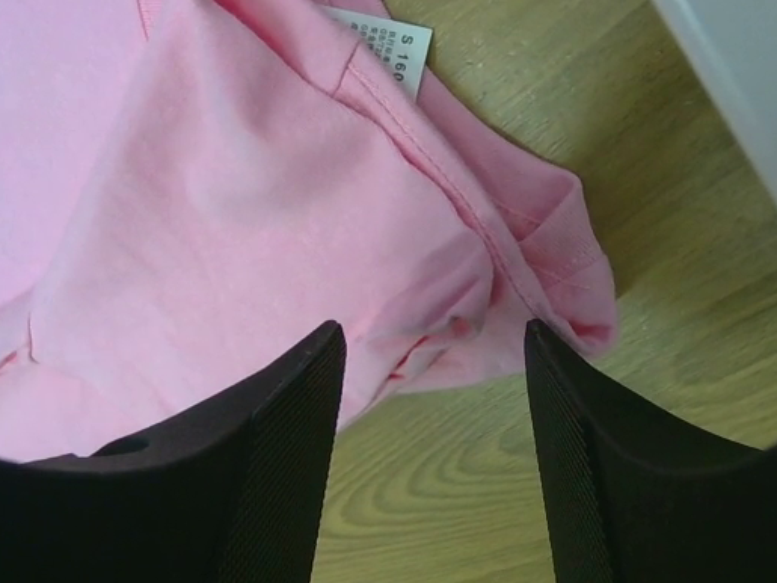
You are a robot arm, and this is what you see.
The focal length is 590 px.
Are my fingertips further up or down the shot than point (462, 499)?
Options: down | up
up
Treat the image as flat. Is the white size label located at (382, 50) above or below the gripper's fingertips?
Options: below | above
above
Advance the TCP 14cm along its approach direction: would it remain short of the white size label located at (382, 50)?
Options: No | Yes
No
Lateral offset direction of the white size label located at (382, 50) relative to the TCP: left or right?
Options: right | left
left
